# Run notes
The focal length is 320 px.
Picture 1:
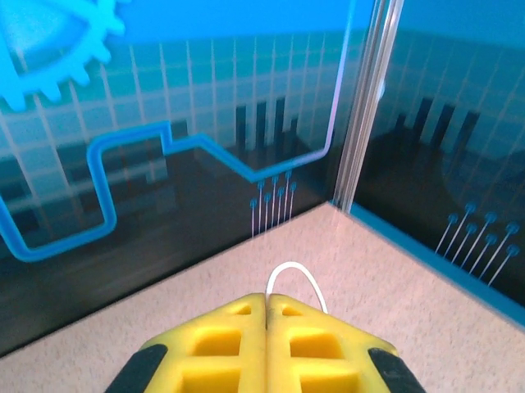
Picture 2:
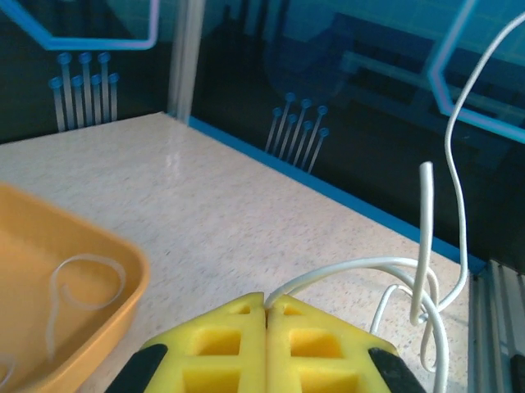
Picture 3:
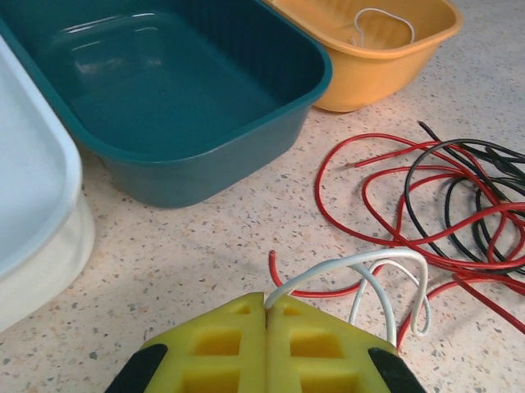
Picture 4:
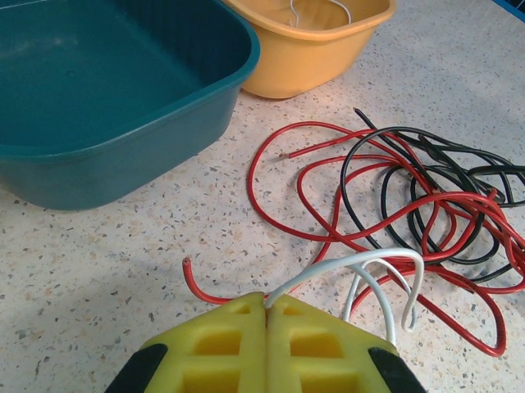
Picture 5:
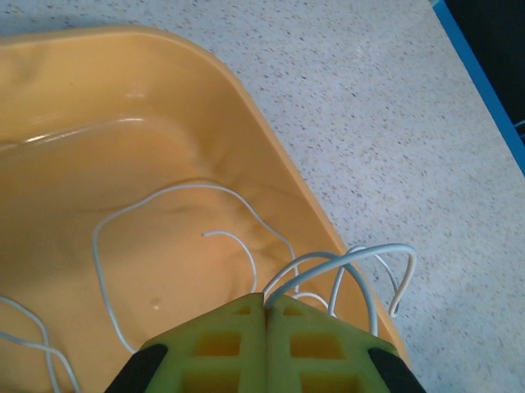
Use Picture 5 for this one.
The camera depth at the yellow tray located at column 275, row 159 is 16.9 cm.
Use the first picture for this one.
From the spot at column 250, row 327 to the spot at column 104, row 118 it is 40.7 cm.
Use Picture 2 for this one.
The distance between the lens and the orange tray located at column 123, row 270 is 31.1 cm.
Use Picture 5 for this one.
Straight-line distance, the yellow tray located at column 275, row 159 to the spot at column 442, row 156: 25.8 cm.
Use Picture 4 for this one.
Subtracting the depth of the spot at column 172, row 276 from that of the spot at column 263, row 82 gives 6.6 cm.
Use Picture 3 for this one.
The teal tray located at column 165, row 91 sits 26.3 cm from the camera.
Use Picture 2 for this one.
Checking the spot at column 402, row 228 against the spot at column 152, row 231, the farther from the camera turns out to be the spot at column 402, row 228.
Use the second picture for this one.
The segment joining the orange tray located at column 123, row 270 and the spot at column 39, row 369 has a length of 9.7 cm.
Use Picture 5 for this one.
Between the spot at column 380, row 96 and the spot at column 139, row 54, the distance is 25.4 cm.
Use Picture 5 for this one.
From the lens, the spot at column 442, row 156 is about 34.4 cm away.
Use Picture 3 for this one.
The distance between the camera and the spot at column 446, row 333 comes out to 18.1 cm.
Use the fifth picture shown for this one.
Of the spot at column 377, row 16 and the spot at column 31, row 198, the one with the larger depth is the spot at column 377, row 16.
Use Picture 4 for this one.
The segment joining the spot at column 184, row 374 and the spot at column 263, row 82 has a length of 21.0 cm.
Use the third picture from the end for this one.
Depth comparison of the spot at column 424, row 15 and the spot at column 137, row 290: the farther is the spot at column 424, row 15.
